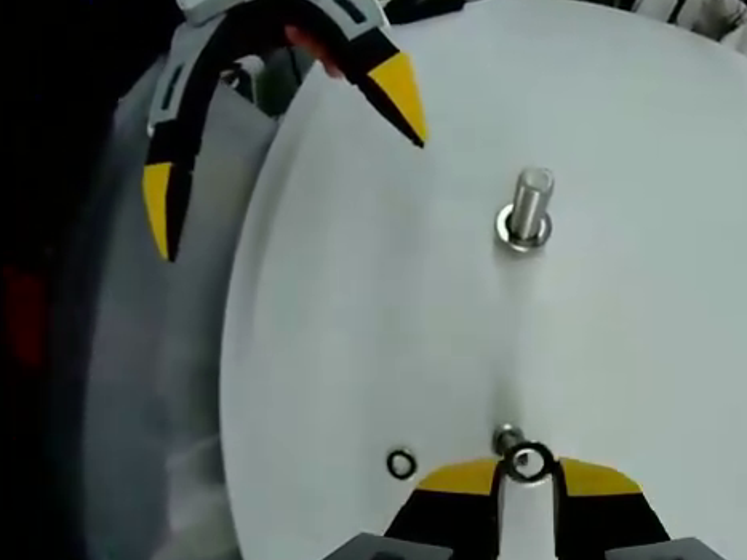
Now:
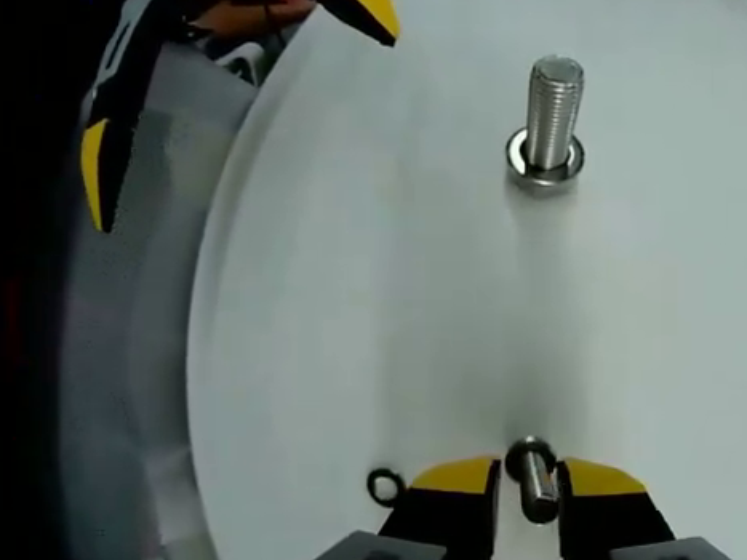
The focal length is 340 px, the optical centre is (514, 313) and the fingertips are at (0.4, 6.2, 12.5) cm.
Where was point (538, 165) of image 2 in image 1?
[517, 235]
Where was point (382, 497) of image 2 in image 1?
[399, 473]
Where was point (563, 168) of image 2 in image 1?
[536, 238]
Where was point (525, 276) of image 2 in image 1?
[506, 316]
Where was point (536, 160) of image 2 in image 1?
[516, 231]
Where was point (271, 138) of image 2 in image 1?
[294, 177]
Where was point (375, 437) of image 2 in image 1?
[385, 431]
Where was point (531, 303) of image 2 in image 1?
[510, 335]
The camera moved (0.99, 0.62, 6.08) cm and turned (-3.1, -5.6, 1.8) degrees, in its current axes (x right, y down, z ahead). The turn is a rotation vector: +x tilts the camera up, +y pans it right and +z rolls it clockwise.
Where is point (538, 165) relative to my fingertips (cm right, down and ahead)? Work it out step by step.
Same point in image 1: (517, 235)
Lens distortion: too large to triangulate
Estimated depth ≈ 13.9 cm
Right of the camera ≈ 1.0 cm
Down from the camera ≈ -6.5 cm
From the fingertips = (right, down, depth) − fingertips = (1.0, -6.5, 13.9) − (0.4, 6.2, 12.5) = (0.6, -12.7, 1.4) cm
Would closing now pinch that exact spot? no
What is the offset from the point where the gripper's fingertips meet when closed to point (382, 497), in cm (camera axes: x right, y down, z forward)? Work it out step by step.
Same point in image 1: (399, 473)
Lens distortion: too large to triangulate
Estimated depth ≈ 12.6 cm
Right of the camera ≈ -5.9 cm
Down from the camera ≈ 8.1 cm
From the fingertips = (right, down, depth) − fingertips = (-5.9, 8.1, 12.6) − (0.4, 6.2, 12.5) = (-6.3, 1.9, 0.1) cm
Would closing now pinch that exact spot? no
